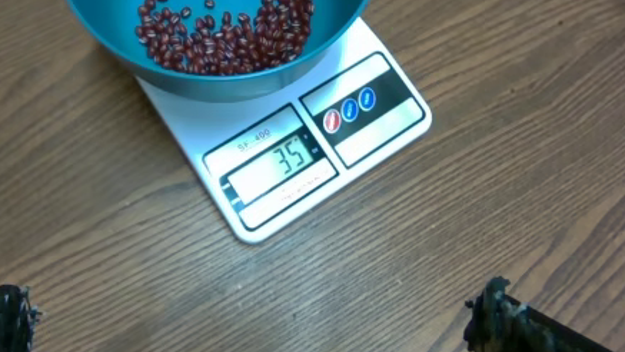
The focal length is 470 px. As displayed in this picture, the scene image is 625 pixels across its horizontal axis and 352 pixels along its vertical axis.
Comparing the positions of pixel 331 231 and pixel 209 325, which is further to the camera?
pixel 331 231

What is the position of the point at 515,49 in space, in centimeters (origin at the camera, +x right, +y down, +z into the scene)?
(15.0, -9.5, 36.0)

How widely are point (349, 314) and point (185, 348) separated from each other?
0.099 metres

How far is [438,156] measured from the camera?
32.6 cm

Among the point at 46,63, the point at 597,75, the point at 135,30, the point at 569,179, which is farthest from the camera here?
the point at 597,75

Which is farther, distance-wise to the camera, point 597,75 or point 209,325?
point 597,75

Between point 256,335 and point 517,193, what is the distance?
0.193m

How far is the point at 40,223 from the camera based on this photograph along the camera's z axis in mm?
275

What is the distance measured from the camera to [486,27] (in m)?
0.363

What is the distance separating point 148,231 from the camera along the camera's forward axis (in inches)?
11.18

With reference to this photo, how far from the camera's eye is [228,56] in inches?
10.91

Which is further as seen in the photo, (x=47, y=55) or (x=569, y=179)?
(x=569, y=179)

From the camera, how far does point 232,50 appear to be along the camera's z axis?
27.9 cm

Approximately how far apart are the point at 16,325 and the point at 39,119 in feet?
0.825

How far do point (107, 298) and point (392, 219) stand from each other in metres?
0.183

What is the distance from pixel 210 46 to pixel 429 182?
168 millimetres

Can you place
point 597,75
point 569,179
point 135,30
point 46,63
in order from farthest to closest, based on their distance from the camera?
1. point 597,75
2. point 569,179
3. point 46,63
4. point 135,30

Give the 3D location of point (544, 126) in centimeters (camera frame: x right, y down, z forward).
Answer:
(16.1, -3.5, 34.4)

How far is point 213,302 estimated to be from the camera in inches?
10.96

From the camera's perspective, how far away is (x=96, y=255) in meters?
0.275

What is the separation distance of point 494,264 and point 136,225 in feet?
0.744

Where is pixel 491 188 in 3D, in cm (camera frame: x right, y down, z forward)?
(11.8, 0.8, 32.5)

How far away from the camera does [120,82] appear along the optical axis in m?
0.310
